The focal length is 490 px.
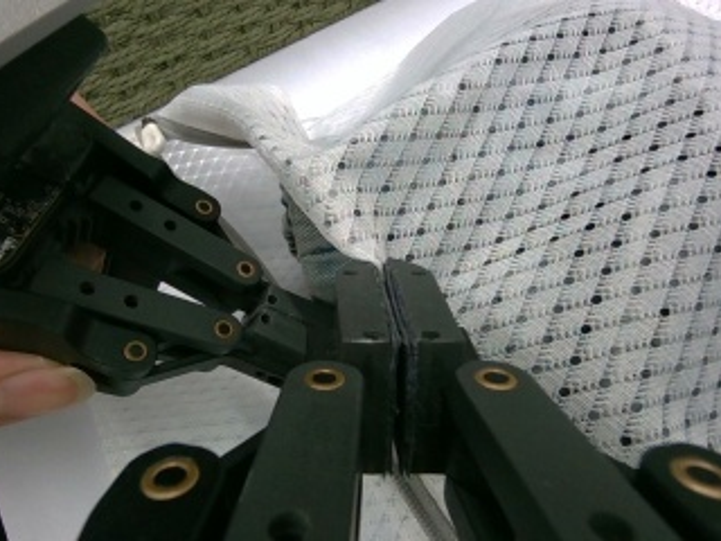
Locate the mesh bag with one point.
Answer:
(582, 192)

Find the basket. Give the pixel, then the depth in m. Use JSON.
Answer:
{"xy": [199, 34], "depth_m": 0.292}

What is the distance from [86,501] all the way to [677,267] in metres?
0.206

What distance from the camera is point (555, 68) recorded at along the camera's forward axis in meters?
0.155

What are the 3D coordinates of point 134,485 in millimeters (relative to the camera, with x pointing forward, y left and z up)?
(65, 31, -29)

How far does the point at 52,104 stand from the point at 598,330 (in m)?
0.140

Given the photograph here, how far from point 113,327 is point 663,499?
92 millimetres

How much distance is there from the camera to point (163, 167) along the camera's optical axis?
12.3cm

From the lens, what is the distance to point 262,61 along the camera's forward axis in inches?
12.86

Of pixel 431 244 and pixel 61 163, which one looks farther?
pixel 431 244

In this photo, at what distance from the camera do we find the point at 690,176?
0.144m

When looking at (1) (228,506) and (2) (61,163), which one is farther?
(2) (61,163)

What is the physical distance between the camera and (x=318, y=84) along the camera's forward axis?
307 millimetres

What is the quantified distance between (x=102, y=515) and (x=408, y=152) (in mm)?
120

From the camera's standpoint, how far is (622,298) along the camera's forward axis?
14.1 centimetres

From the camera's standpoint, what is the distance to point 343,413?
0.254 feet

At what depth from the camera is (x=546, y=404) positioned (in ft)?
0.258

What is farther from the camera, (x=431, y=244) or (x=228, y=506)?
(x=431, y=244)

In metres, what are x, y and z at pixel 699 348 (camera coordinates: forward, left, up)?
(0.142, -0.095, -0.022)
